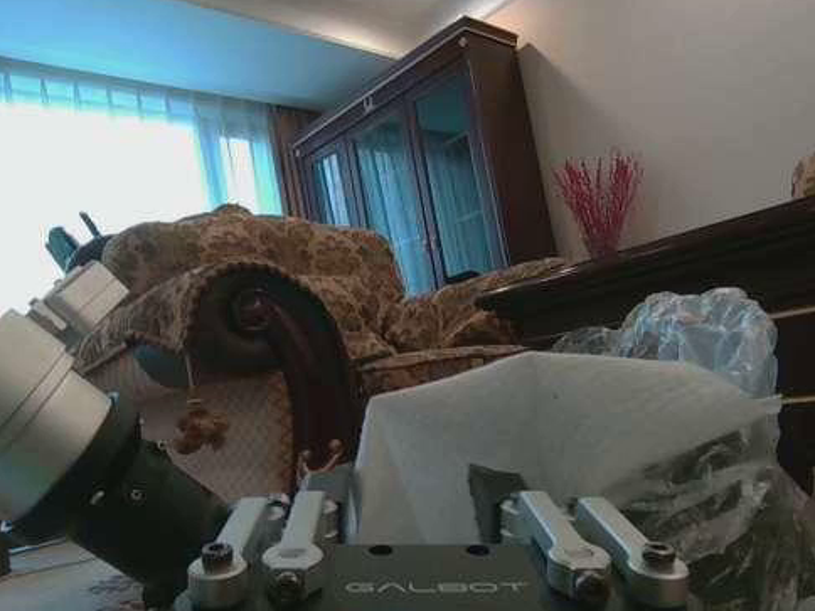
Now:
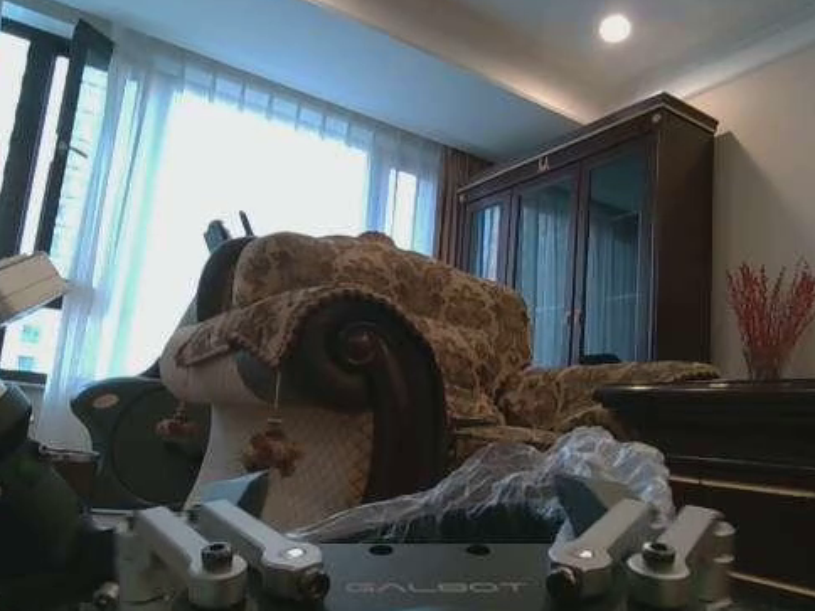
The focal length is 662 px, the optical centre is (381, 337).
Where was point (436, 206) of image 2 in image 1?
[275, 165]
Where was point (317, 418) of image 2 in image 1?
[232, 389]
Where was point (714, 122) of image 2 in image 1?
[514, 36]
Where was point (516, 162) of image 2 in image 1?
[341, 108]
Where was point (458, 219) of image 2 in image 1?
[300, 174]
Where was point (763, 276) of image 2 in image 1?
[585, 170]
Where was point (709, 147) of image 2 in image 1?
[514, 60]
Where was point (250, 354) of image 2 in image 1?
[150, 346]
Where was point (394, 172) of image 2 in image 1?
[224, 140]
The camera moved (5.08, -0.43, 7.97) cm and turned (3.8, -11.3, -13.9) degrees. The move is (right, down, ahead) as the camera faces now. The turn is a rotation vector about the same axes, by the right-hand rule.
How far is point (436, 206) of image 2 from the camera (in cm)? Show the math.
Same point in image 1: (275, 165)
Lens distortion: small
With the camera's turn undone = (275, 165) rotated by (-3.8, 11.3, 13.9) degrees = (444, 207)
Disparity in x = 444 - 436 = 8 px, too small to triangulate
Estimated depth ~ 430.3 cm
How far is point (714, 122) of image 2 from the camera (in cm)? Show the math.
Same point in image 1: (514, 36)
Lens distortion: small
With the camera's turn undone = (514, 36) rotated by (-3.8, 11.3, 13.9) degrees = (719, 126)
Disparity in x = 719 - 714 = 5 px, too small to triangulate
Estimated depth ~ 316.6 cm
